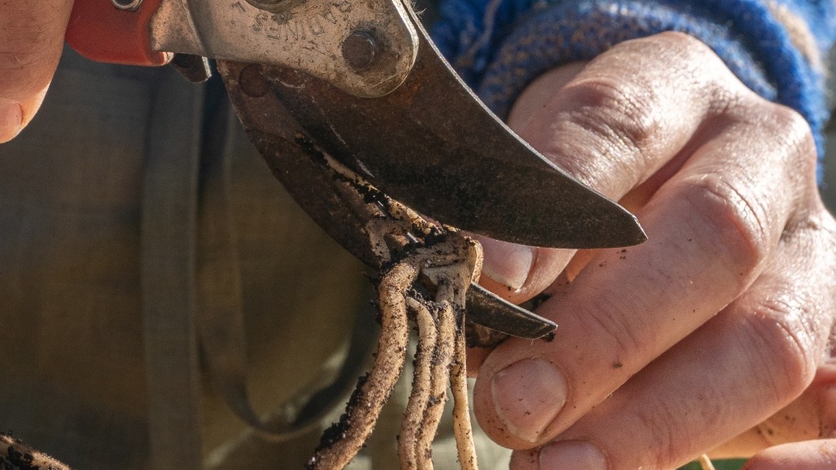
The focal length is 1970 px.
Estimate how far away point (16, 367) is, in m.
0.44
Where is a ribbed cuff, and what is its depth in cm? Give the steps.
Position in the image: (618, 14)
Edge pixels: (443, 10), (812, 60)
Size in pixels = √((812 - 443)² + (60 - 10)²) = 372 px
True size ≈ 7.4 cm
Depth = focal length × true size / size in pixels = 1970 × 7.4 / 372 = 39.2 cm
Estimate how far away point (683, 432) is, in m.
0.33
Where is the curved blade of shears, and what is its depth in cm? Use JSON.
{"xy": [408, 118], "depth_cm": 30.3}
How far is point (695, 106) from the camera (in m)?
0.36
